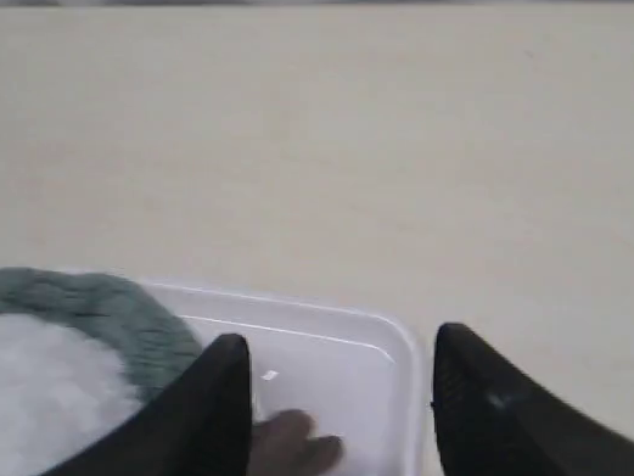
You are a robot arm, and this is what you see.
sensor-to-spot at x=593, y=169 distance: 359 mm
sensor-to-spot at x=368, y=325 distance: 351 mm
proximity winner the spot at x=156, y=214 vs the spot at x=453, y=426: The spot at x=453, y=426
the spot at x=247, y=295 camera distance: 375 mm
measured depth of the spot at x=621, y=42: 385 mm
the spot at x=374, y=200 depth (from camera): 381 mm
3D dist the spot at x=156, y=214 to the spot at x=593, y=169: 279 mm
